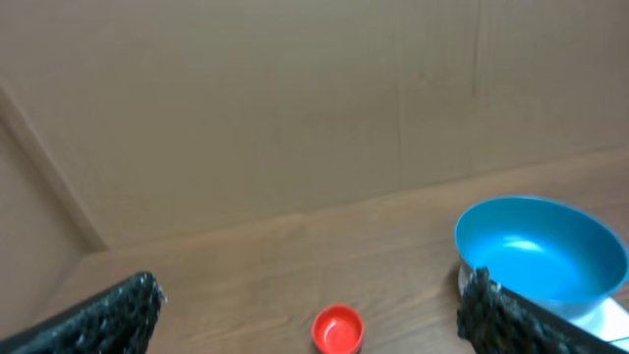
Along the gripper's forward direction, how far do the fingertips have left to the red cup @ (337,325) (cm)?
22.0 cm.
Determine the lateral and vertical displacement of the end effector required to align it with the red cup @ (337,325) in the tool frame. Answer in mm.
Shift 29 mm to the right and 288 mm down.
